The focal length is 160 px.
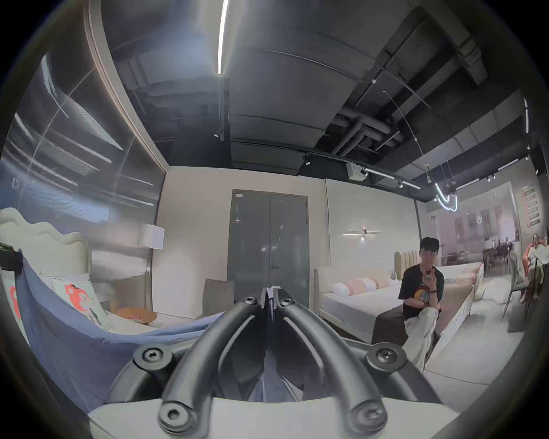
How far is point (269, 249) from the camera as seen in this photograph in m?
2.753

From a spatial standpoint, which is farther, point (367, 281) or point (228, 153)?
point (228, 153)

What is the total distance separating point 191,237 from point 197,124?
233.8 cm

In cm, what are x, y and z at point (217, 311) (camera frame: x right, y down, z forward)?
(-63.6, 101.7, 155.6)

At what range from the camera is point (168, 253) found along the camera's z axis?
232.7 centimetres

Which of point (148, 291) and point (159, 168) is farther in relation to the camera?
point (159, 168)

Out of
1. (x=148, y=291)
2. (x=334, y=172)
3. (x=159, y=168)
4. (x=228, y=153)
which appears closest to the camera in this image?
(x=148, y=291)

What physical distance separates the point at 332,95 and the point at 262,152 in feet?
4.754

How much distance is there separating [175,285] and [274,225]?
2.003 meters

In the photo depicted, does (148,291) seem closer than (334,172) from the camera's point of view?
Yes

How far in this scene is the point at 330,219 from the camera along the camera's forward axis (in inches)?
122.44

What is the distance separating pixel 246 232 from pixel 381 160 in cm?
372.5

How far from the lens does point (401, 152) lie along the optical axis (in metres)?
2.729

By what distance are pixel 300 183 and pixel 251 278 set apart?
203.2cm

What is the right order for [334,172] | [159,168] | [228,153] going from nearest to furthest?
[159,168], [228,153], [334,172]

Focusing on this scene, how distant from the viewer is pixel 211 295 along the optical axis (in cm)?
164.3

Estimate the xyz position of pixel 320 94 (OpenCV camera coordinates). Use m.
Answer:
(0.495, -1.365, 1.376)

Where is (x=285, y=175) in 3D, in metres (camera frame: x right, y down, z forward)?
(0.224, -0.896, 3.147)

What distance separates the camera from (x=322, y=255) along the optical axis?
2929mm

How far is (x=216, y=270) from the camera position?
2465mm

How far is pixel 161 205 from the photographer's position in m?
2.486

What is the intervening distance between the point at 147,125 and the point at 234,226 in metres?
2.962

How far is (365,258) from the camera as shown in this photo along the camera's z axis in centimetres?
308.5
